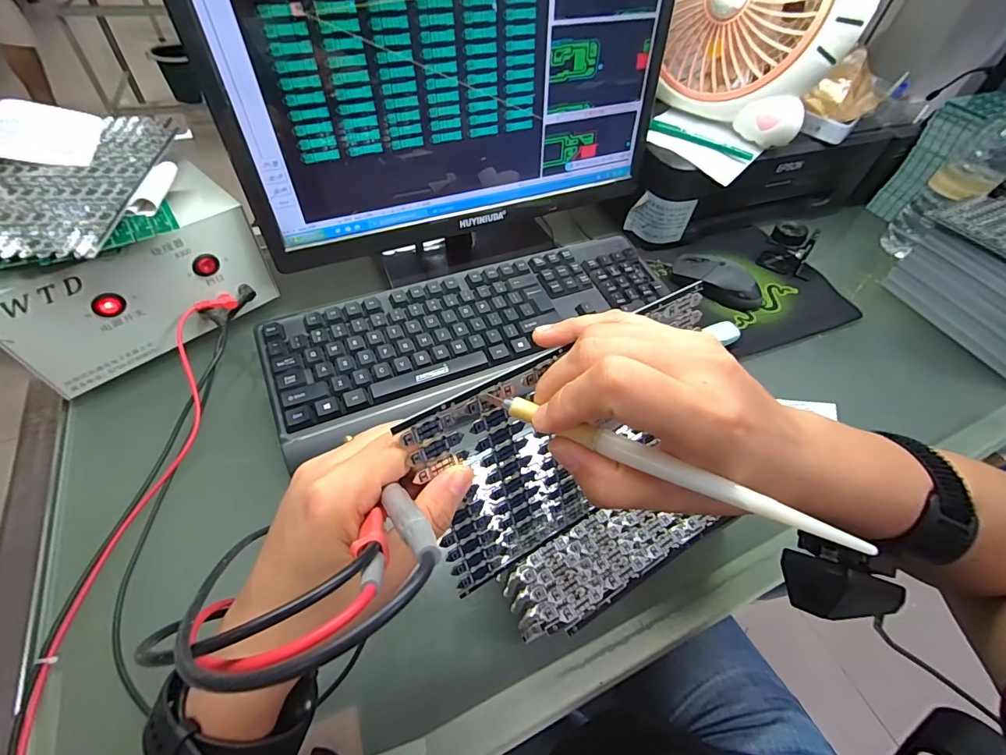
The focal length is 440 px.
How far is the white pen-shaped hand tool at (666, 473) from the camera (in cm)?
16.9
